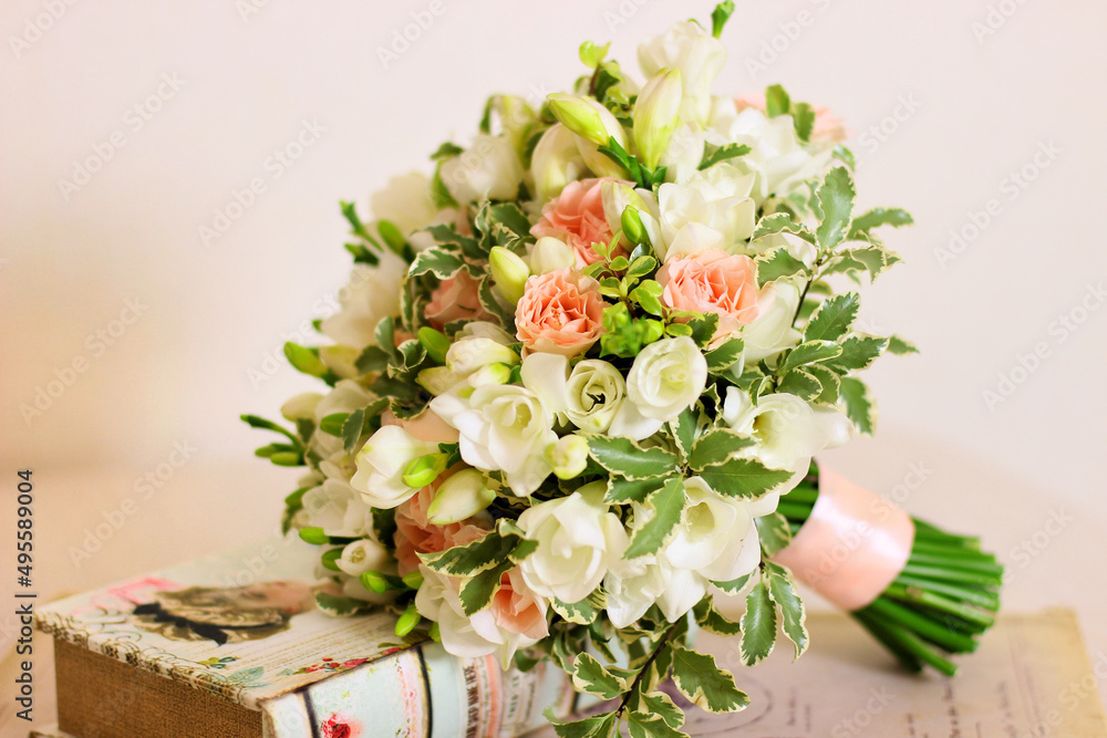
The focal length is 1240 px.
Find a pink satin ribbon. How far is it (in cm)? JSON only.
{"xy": [849, 543], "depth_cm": 52.2}
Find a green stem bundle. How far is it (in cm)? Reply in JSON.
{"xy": [924, 591], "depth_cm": 55.7}
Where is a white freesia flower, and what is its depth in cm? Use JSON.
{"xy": [474, 625], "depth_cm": 42.2}
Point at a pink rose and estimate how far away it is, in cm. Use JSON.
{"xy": [821, 120], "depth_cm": 51.8}
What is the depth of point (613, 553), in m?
0.407
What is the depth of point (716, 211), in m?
0.433
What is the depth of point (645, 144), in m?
0.454
